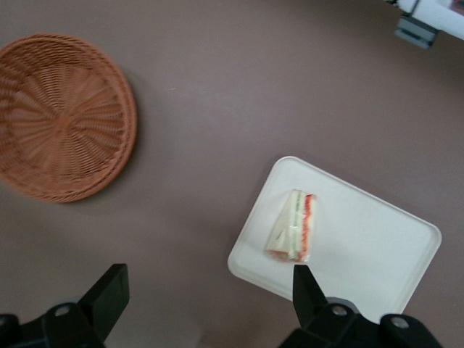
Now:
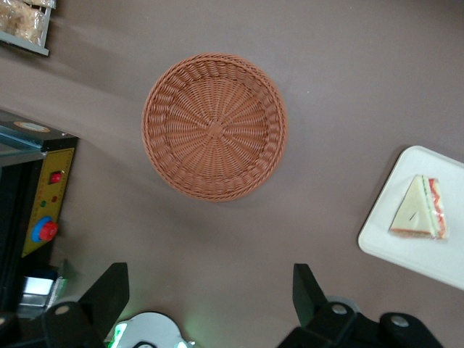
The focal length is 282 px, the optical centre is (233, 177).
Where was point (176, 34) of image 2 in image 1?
[28, 14]
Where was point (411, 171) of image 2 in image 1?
[287, 185]
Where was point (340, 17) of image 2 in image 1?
[207, 12]
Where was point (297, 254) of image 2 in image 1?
[159, 274]
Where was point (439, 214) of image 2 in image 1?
[305, 232]
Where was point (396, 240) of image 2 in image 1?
[273, 263]
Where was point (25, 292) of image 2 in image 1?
out of view
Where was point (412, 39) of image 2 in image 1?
[283, 42]
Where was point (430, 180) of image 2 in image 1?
[307, 195]
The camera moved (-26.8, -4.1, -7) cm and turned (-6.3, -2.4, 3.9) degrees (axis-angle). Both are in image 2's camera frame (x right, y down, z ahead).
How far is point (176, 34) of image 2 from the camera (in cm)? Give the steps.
Match in image 1: (28, 14)
Lens distortion: small
Corrected for the turn = (28, 14) rotated by (6.3, 2.4, -3.9) degrees = (20, -9)
Shift in x = 20 − 176 = -156 px
Pixels from centre = 20 − 233 = -213 px
Depth = (focal length × move right − pixels from centre × move ahead) / shift = (282 × (-26.8) − (-213) × (-7)) / (-156) = (-7557.6 − 1491) / (-156) = -9048.6 / (-156) = 58.0 cm
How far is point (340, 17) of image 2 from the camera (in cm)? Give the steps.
Match in image 1: (207, 12)
Lens distortion: small
Corrected for the turn = (207, 12) rotated by (6.3, 2.4, -3.9) degrees = (204, -30)
Shift in x = 204 − 340 = -136 px
Pixels from centre = 204 − 233 = -29 px
Depth = (focal length × move right − pixels from centre × move ahead) / shift = (282 × (-26.8) − (-29) × (-7)) / (-136) = (-7557.6 − 203) / (-136) = -7760.6 / (-136) = 57.1 cm
